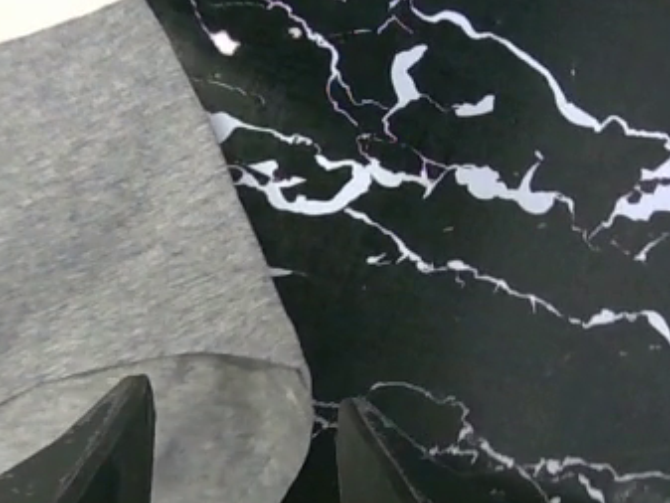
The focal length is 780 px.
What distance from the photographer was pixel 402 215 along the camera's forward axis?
0.692ft

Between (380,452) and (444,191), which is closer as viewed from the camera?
(380,452)

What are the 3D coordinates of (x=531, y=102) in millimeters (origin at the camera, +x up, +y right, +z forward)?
(39, 52, 217)

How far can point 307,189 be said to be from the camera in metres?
0.205

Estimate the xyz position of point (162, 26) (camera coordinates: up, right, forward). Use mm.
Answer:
(56, -44, 196)

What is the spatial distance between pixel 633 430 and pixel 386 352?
0.076 m

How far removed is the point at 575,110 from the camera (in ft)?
0.722

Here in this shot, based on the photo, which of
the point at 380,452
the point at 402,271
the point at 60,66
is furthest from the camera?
the point at 402,271

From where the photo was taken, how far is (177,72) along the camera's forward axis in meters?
0.194

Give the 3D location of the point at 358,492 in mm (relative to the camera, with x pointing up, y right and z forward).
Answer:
(-39, 4, 124)

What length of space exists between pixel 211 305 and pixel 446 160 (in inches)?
2.87

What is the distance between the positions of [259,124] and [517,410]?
10.5cm

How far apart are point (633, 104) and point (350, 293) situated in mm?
92

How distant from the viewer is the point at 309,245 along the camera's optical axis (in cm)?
20.6

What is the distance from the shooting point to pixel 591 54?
220 mm

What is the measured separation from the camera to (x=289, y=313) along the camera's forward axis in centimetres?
20.6

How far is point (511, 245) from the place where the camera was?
0.218m

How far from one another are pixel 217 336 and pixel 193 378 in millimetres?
13

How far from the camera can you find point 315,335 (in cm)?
20.7

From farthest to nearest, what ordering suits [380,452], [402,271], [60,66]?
[402,271] → [60,66] → [380,452]

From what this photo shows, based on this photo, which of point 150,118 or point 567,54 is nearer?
point 150,118

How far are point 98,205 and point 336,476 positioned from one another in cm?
9.6

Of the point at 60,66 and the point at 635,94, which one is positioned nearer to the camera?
the point at 60,66
